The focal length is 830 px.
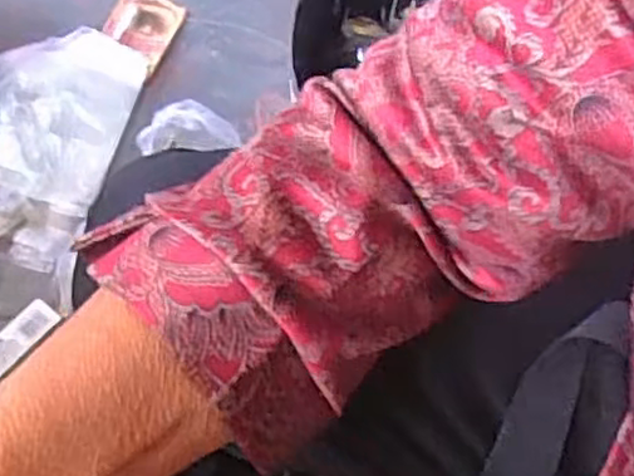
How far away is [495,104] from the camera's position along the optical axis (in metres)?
0.227

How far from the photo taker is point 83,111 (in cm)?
87.9

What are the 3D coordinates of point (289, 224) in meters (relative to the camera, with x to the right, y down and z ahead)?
(-0.008, -0.004, 0.241)

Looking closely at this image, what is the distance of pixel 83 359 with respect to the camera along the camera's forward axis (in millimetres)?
213

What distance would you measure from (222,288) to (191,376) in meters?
0.025

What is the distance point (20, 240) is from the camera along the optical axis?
0.816m

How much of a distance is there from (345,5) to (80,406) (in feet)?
2.454

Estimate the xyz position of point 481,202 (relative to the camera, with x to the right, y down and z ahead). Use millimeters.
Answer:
(48, -11, 246)

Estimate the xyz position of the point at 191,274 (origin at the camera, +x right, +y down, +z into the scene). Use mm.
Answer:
(-35, 10, 229)

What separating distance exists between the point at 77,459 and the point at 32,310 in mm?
603

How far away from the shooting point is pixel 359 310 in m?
0.263

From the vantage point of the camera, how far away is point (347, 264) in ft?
0.819

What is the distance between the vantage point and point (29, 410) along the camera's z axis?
0.660ft

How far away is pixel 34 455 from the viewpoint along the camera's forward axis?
0.198 m

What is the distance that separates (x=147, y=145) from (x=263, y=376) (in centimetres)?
52.8

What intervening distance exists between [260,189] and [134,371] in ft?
0.210

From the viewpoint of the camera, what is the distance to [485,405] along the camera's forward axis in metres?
0.337

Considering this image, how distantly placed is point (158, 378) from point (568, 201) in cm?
12.5
